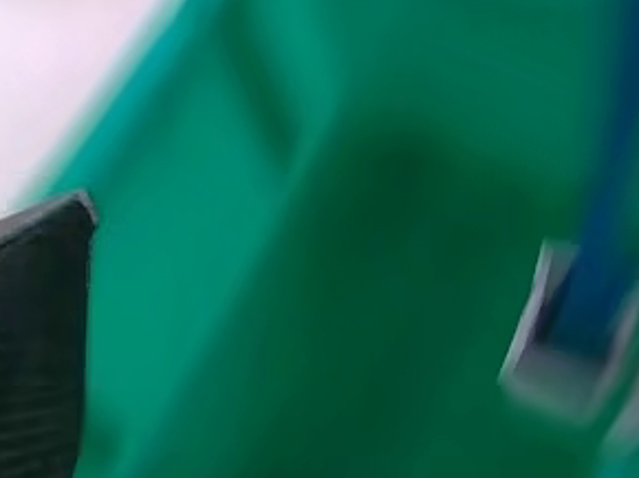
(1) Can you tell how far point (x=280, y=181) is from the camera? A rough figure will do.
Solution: Approximately 26 cm.
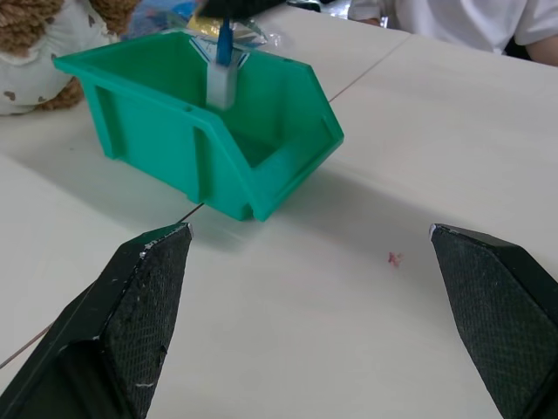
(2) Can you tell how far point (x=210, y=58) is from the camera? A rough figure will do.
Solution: Approximately 29 cm.
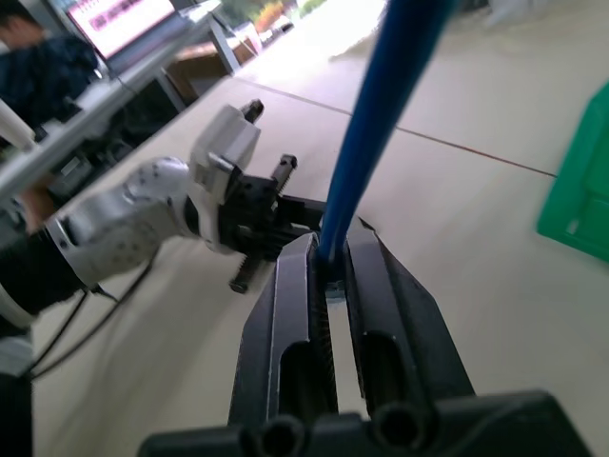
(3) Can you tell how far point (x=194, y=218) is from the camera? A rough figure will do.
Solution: Approximately 29 cm.
